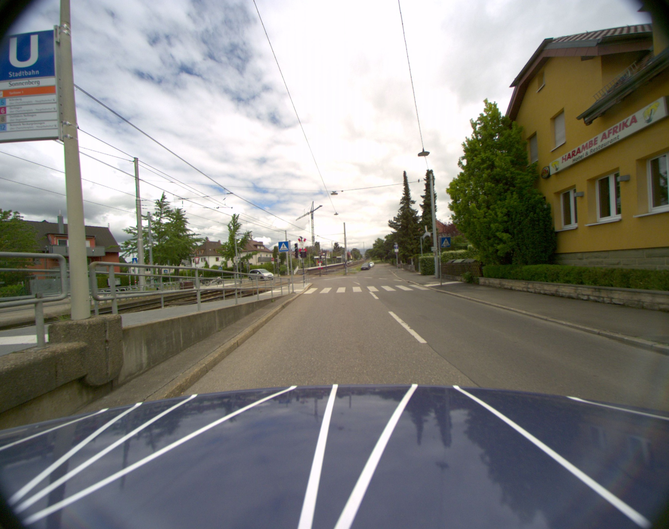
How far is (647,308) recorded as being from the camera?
5839mm

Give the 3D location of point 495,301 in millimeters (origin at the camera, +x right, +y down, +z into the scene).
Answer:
(6216, 1309, 9120)

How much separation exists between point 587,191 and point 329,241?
1471 inches

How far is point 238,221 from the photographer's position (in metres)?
48.3

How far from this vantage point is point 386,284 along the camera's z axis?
63.0 feet

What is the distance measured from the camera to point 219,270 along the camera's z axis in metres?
52.1

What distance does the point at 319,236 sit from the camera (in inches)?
1744

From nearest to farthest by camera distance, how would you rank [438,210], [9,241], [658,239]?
[658,239] < [9,241] < [438,210]

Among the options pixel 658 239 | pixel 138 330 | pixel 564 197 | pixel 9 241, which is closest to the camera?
pixel 138 330

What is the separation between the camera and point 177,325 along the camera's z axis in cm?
418

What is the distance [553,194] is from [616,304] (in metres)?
5.47

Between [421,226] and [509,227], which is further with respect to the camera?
[421,226]

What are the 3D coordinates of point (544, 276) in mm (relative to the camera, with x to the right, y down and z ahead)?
(8194, 374, 9202)

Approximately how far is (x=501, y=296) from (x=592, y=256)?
3114 millimetres

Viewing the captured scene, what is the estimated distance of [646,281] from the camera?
6154 millimetres

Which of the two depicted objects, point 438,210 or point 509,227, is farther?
point 438,210

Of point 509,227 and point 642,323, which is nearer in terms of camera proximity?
point 642,323

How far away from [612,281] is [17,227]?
40022 mm

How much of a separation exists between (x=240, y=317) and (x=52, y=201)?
4.53m

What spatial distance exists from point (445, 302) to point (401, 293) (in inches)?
132

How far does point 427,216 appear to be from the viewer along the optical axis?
1387 inches

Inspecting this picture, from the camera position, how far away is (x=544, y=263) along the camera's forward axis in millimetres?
9737

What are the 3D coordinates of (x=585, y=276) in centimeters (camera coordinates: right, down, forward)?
(830, 30, 780)
